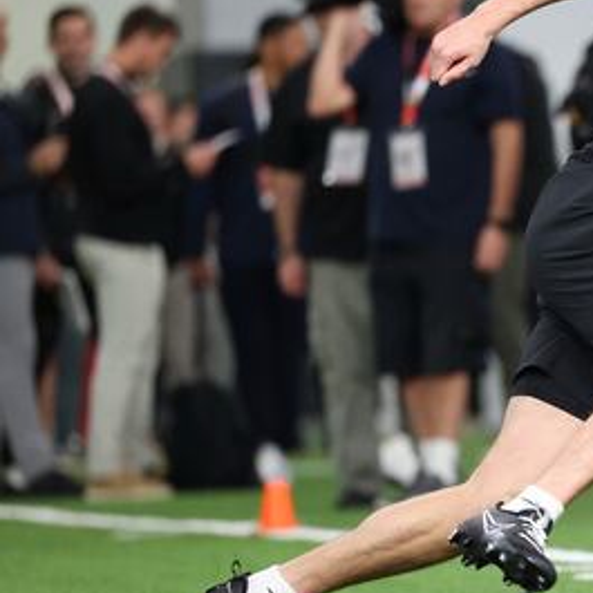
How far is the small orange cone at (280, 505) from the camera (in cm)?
1524.4
